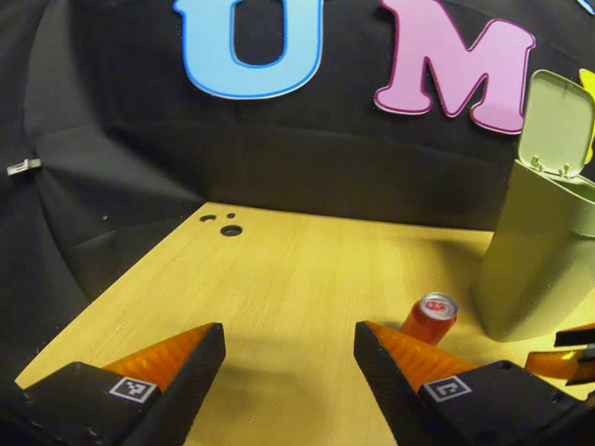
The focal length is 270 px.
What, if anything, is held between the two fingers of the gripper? The gripper isn't holding anything.
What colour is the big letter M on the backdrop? The letter M is pink.
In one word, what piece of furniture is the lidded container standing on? Table
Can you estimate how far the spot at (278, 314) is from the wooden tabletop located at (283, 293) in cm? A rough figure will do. 5 centimetres.
